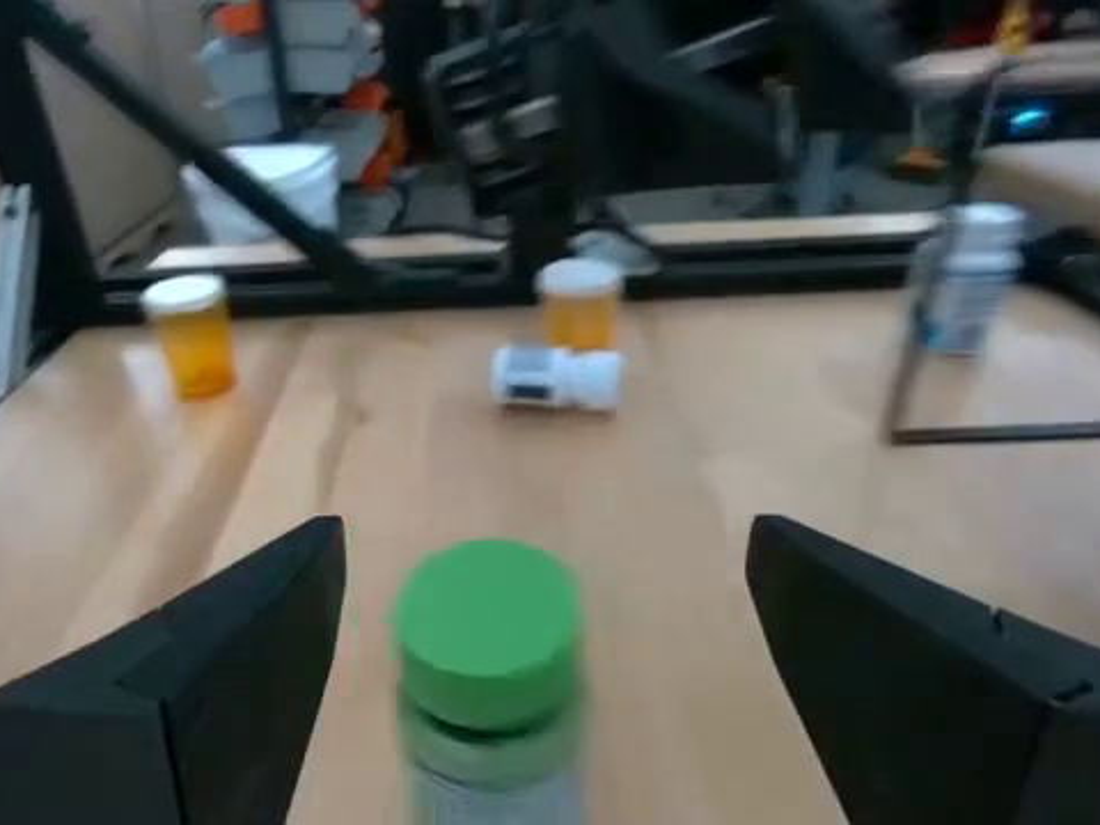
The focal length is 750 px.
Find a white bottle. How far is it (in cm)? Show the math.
Position in the image: (544, 376)
Edge pixels: (490, 373), (618, 382)
Size in pixels = √((618 - 490)² + (382 - 373)²) = 128 px
True size ≈ 7.0 cm
Distance from the camera = focal length · true size / size in pixels = 750 · 7.0 / 128 = 41.0 cm
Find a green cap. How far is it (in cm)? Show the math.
Position in the image: (486, 615)
Edge pixels: (488, 541), (488, 729)
Size in pixels = 729 - 541 = 188 px
True size ≈ 4.6 cm
Distance from the camera = focal length · true size / size in pixels = 750 · 4.6 / 188 = 18.4 cm
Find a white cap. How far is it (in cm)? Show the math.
Position in the image: (186, 294)
Edge pixels: (142, 298), (222, 291)
Size in pixels = √((222 - 142)² + (298 - 291)²) = 80 px
True size ≈ 4.6 cm
Distance from the camera = focal length · true size / size in pixels = 750 · 4.6 / 80 = 43.1 cm
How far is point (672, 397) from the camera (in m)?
0.435
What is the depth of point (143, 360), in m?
0.516
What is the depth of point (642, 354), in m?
0.484
